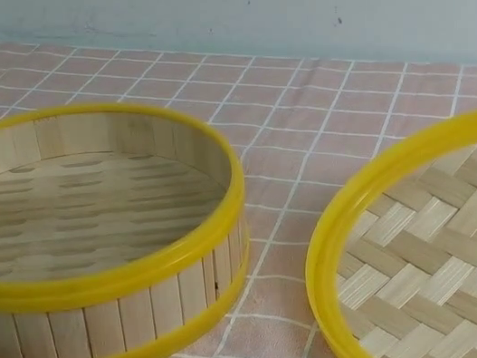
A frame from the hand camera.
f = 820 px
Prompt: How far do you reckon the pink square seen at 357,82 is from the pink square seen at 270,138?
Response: ~12.4 centimetres

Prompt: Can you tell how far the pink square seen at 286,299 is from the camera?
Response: ~49.3 centimetres

